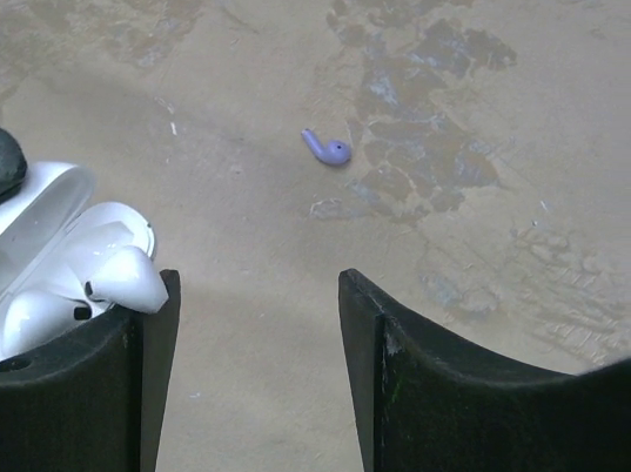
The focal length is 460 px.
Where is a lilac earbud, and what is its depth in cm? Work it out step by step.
Position in the image: (337, 153)
Endpoints: (304, 141), (349, 158)
Apparent span = √((349 − 304)² + (158 − 141)²) = 48 px
Physical span ≈ 3.1 cm
Distance = focal length × physical span / apparent span = 460 × 3.1 / 48 = 29.7 cm
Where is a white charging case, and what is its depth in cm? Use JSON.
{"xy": [32, 242], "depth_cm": 10.4}
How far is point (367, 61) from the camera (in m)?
0.31
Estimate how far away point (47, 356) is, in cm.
8.0
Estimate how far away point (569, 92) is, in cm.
29.1
